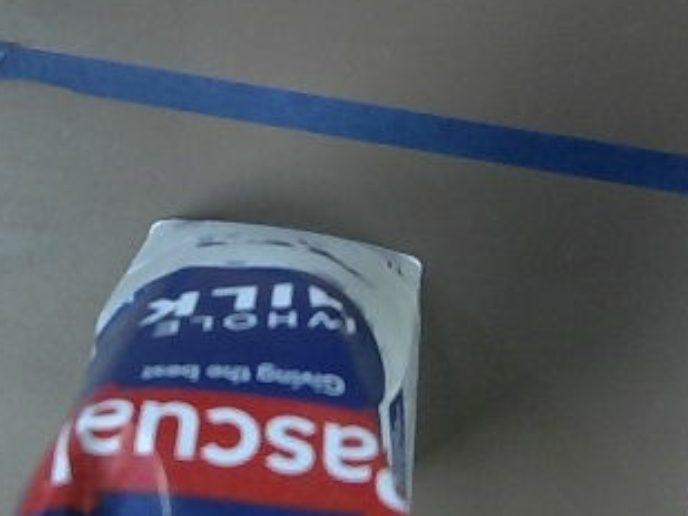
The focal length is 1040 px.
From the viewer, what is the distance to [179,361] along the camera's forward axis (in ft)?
0.455

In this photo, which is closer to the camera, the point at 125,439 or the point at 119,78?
the point at 125,439

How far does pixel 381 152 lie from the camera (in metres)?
0.280

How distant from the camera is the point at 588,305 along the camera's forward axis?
28.9cm

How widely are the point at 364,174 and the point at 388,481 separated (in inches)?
6.36

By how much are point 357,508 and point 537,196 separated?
0.173 metres

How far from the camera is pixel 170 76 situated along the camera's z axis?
276 mm

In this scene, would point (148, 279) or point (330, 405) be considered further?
point (148, 279)

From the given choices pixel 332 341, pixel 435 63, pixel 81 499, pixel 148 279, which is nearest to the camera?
pixel 81 499

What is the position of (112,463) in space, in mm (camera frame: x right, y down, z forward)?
(-28, 25, 124)

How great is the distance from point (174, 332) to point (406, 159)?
0.144 m

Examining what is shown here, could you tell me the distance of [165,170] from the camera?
0.282m

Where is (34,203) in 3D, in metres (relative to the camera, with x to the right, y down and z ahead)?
(-0.086, -0.015, 0.285)

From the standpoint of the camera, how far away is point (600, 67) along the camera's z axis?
27.4cm

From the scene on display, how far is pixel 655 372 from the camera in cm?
29.3

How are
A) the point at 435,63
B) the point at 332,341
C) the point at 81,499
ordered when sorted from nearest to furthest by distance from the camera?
the point at 81,499 → the point at 332,341 → the point at 435,63

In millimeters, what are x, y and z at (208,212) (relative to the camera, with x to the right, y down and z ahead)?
(-37, -13, 284)

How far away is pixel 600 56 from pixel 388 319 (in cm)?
9.4

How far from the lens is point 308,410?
132 mm

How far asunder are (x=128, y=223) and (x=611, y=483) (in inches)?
6.14

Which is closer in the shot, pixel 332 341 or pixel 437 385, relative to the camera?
pixel 332 341

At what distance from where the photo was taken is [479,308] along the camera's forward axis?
0.949ft
